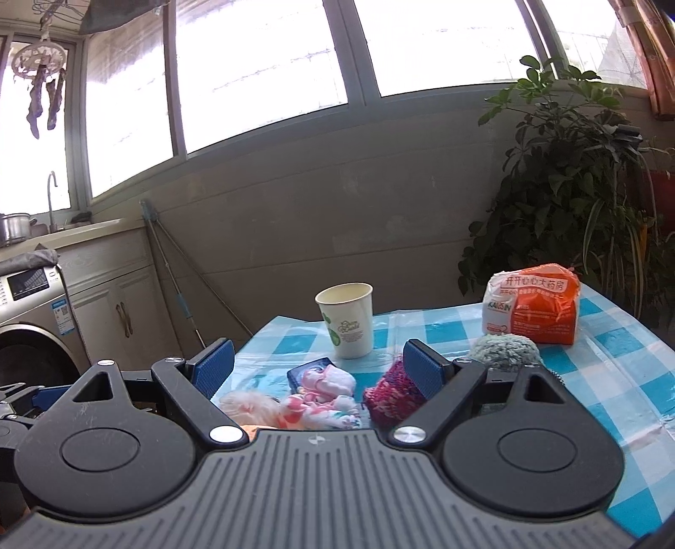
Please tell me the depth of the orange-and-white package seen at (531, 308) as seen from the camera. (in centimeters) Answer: 28.8 centimeters
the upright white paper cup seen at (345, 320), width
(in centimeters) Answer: 5.9 centimeters
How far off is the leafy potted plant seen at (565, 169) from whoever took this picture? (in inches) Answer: 22.4 inches
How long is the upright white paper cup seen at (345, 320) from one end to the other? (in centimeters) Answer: 9.9 centimeters
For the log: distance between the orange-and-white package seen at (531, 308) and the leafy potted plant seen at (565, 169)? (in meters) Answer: 0.548 meters
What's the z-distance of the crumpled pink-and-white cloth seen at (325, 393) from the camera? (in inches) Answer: 10.1 inches
